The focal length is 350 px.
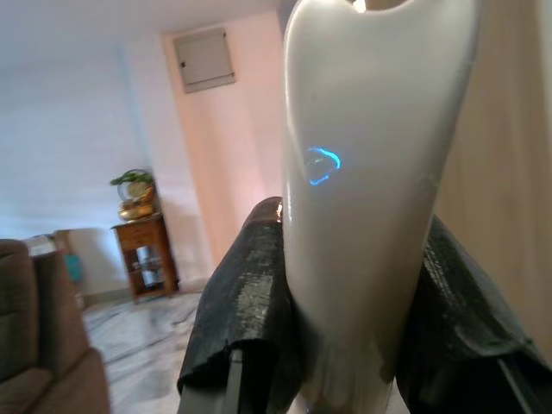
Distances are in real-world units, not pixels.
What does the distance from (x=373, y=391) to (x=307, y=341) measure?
20mm

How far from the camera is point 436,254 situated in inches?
2.37

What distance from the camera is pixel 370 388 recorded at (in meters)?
0.068

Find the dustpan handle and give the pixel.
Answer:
(367, 154)

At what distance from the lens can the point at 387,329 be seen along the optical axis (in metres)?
0.061

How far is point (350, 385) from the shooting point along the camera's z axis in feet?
0.218

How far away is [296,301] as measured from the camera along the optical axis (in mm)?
59

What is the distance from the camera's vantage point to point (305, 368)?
65 mm

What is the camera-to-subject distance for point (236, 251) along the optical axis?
6.5 cm

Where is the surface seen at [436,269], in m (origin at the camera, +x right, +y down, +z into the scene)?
(0.027, 0.011, 0.058)

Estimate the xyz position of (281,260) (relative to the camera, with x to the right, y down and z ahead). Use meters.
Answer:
(0.001, 0.010, 0.061)

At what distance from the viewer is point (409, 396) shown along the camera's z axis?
0.062m
